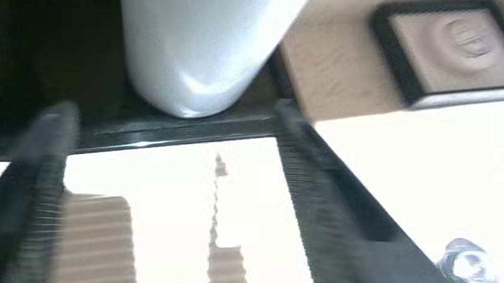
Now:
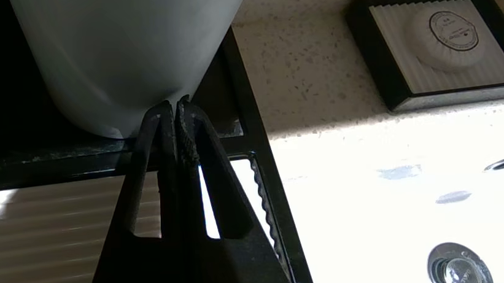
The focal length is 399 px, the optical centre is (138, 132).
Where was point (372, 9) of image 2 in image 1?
[396, 17]
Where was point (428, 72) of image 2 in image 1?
[444, 73]
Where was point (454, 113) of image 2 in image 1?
[468, 111]
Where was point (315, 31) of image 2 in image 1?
[342, 35]
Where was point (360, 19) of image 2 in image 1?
[384, 25]
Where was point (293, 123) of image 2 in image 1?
[324, 116]
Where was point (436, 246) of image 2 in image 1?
[452, 240]
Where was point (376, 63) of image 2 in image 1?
[398, 65]
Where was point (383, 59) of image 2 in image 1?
[405, 61]
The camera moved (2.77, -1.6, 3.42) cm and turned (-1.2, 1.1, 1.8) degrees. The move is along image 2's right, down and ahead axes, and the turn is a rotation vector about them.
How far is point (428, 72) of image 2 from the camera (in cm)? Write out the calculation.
Same point in image 1: (444, 73)
Lens distortion: too large to triangulate
Depth ≈ 24.5 cm
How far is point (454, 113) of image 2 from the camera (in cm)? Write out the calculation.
Same point in image 1: (468, 111)
Lens distortion: too large to triangulate
Depth ≈ 25.4 cm
